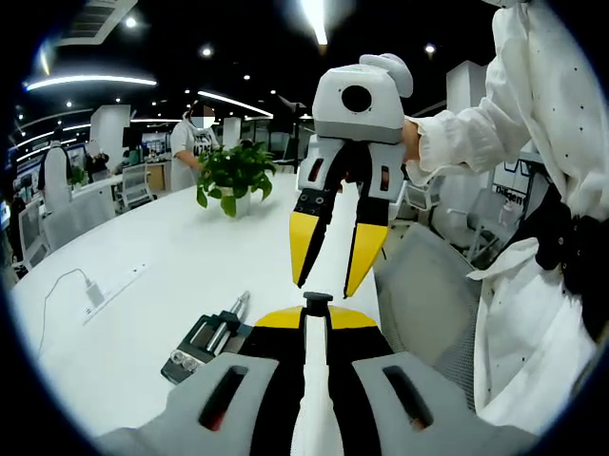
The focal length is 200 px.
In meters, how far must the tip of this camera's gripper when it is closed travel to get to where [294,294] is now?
0.306

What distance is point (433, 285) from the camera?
0.953ft

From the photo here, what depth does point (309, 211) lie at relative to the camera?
0.142 m

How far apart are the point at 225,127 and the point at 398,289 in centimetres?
644.9

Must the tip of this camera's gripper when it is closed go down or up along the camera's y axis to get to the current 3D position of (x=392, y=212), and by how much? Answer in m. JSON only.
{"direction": "up", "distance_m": 0.065}

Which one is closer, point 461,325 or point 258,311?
point 461,325

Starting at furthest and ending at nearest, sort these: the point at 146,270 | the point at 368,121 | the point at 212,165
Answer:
the point at 212,165, the point at 146,270, the point at 368,121

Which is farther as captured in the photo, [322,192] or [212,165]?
[212,165]

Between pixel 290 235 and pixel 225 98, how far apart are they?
6156 millimetres

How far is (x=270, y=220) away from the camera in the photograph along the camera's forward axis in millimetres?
783

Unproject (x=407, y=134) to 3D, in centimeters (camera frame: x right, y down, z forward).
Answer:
(11.5, -10.5, 20.8)

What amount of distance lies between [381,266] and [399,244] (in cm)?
7.3

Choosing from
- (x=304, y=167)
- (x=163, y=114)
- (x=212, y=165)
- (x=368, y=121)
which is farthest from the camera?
(x=163, y=114)

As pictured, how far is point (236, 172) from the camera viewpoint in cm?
69.9

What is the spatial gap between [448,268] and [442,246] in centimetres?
5.3

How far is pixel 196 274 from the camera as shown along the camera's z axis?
422mm

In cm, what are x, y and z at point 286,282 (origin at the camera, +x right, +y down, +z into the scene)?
(-5.9, 13.9, 43.9)

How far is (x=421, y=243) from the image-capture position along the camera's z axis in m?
0.369

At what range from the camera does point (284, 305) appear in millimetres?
369

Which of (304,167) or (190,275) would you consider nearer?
(304,167)

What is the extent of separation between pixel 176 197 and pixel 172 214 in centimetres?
35.0

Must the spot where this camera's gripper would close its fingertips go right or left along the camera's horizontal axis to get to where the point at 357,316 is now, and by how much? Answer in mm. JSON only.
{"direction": "right", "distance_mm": 19}

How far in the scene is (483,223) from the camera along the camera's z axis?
119.1 centimetres

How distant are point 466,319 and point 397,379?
24.8cm

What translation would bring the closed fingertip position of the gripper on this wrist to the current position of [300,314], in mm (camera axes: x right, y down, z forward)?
(-10, -9, -17)

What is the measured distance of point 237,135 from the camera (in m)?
5.463

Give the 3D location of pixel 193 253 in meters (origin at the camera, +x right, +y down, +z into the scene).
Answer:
(-0.345, 0.093, 0.505)
